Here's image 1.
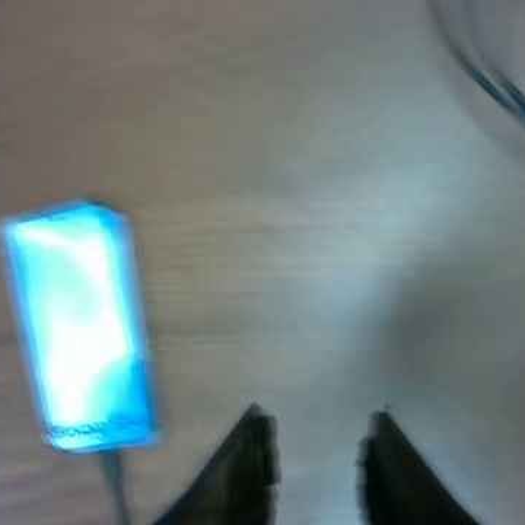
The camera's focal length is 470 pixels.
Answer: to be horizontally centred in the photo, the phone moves right.
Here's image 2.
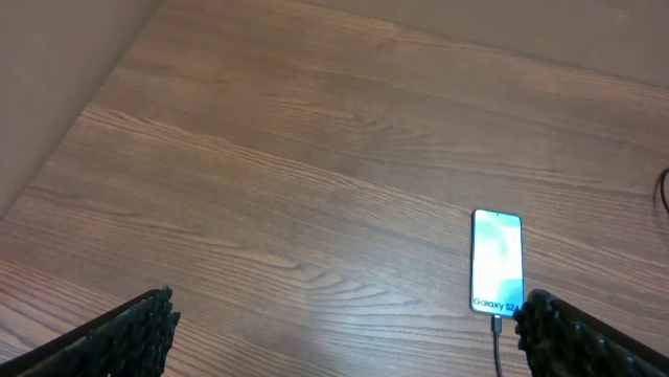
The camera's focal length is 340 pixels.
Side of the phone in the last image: right.
